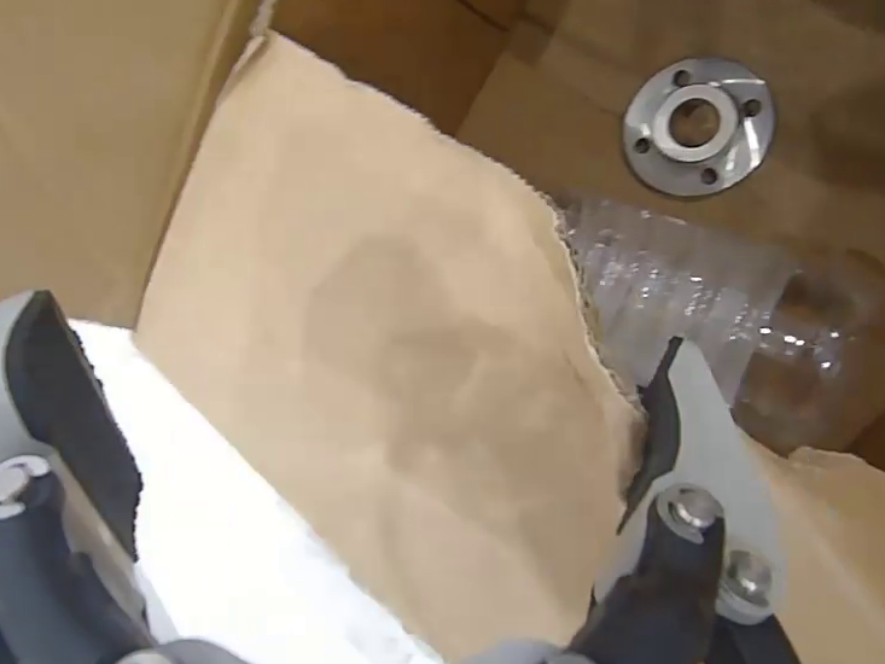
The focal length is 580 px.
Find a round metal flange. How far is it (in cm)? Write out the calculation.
Pixel: (698, 124)
Endpoints: (699, 58), (699, 197)
Size in pixels = 197 - 58 = 139 px
Physical size ≈ 5.8 cm
Distance from the camera = focal length · physical size / size in pixels = 580 · 5.8 / 139 = 24.2 cm
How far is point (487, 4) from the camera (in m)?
0.25
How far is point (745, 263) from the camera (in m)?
0.24
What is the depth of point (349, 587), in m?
0.39
